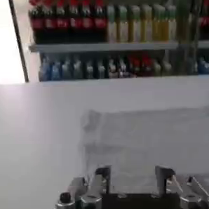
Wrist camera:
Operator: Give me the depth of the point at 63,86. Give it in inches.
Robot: 26.6in
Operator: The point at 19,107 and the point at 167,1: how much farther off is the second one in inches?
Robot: 43.1in
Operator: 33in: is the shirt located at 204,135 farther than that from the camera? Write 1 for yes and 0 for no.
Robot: 0
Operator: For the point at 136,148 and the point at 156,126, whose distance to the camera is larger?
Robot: The point at 156,126
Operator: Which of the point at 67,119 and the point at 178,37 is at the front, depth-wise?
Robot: The point at 67,119
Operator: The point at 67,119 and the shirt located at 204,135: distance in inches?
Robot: 11.2in
